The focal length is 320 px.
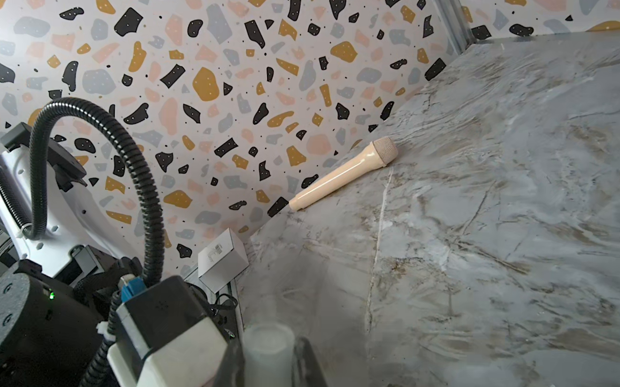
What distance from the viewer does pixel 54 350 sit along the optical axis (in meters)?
0.166

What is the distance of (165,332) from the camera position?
0.413 ft

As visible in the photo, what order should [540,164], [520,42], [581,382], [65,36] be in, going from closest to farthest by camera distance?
[581,382], [540,164], [65,36], [520,42]

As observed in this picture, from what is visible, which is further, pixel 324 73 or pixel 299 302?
pixel 324 73

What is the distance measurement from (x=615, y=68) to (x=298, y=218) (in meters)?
0.514

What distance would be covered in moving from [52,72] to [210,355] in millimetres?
694

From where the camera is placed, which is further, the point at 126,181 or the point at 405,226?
the point at 126,181

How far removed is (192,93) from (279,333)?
65.8 centimetres

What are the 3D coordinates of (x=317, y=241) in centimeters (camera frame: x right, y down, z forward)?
(0.8, 7.7, 57.9)

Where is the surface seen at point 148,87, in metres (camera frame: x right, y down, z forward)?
(-0.340, -0.208, 0.626)

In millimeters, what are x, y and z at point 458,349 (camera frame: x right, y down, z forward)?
(140, 140, 342)

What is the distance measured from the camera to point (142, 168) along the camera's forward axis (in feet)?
0.494

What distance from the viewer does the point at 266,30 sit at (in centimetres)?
66.8

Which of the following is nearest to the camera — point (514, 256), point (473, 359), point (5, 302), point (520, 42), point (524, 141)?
point (5, 302)

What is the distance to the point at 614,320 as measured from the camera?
0.298m

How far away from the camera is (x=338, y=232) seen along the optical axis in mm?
564

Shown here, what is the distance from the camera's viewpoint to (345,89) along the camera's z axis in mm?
762

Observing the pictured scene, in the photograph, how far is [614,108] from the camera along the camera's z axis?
437mm

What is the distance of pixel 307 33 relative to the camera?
696 millimetres

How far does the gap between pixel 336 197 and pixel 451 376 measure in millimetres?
354

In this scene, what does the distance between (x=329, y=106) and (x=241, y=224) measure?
0.340 m

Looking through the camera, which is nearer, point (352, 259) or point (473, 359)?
point (473, 359)

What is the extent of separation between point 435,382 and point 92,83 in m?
0.718
